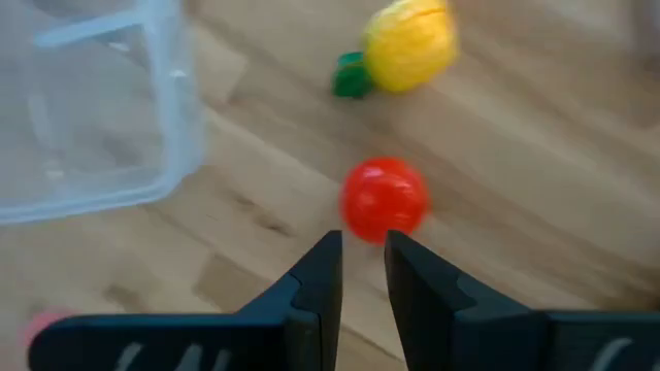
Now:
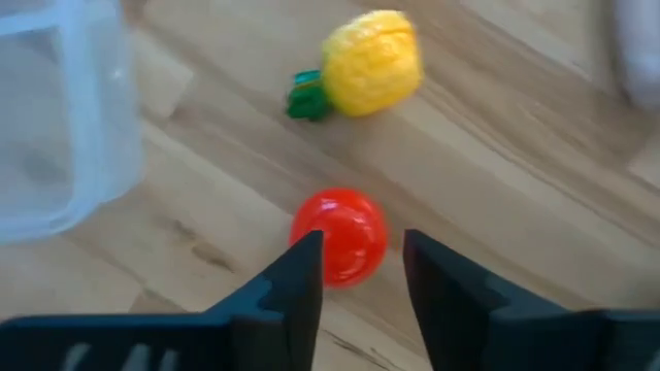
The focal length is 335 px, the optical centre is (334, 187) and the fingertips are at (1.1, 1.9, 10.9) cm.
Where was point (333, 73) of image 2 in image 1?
[376, 53]
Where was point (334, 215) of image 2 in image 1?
[378, 182]
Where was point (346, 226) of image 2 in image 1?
[389, 191]
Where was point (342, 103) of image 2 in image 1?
[384, 80]
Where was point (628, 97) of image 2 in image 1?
out of view
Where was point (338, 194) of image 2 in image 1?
[381, 163]
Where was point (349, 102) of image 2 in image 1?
[390, 79]
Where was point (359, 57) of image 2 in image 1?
[399, 36]
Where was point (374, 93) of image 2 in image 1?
[413, 69]
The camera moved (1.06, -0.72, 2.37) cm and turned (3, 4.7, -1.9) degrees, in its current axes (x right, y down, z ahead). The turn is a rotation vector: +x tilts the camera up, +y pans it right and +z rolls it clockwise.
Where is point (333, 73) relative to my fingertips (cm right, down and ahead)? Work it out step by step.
Same point in image 1: (376, 53)
Lens distortion: small
Without the rotation = (376, 53) rotated by (-3, -4.7, 1.9) degrees = (352, 75)
Disparity in x = 352 − 333 = 19 px
Pixels from centre = 352 − 334 = 18 px
Depth = (focal length × move right − pixels from centre × move ahead) ÷ disparity = (335 × 1.06 − 18 × 2.37) ÷ 19 = (355.1 − 42.66) ÷ 19 = 312.44 ÷ 19 = 16.4 cm
Right of the camera = (x − centre x) × depth ÷ focal length = (333 − 334) × 16.4 ÷ 335 = 0.0 cm
Down from the camera = (y − centre y) × depth ÷ focal length = (73 − 187) × 16.4 ÷ 335 = -5.6 cm
Offset = (right, down, depth) − fingertips = (0.0, -5.6, 16.4) − (1.1, 1.9, 10.9) = (-1.1, -7.5, 5.5) cm
Between the fingers? no
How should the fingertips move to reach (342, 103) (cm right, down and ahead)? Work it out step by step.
Same point in image 1: (384, 80)
Lens distortion: small
Without the rotation = (384, 80) rotated by (-3, -4.7, 1.9) degrees = (359, 101)
Disparity in x = 359 − 342 = 17 px
Pixels from centre = 359 − 334 = 25 px
Depth = (focal length × move right − pixels from centre × move ahead) ÷ disparity = (335 × 1.06 − 25 × 2.37) ÷ 17 = (355.1 − 59.25) ÷ 17 = 295.85 ÷ 17 = 17.4 cm
Right of the camera = (x − centre x) × depth ÷ focal length = (342 − 334) × 17.4 ÷ 335 = 0.4 cm
Down from the camera = (y − centre y) × depth ÷ focal length = (103 − 187) × 17.4 ÷ 335 = -4.4 cm
Offset = (right, down, depth) − fingertips = (0.4, -4.4, 17.4) − (1.1, 1.9, 10.9) = (-0.7, -6.3, 6.5) cm
Between the fingers? no
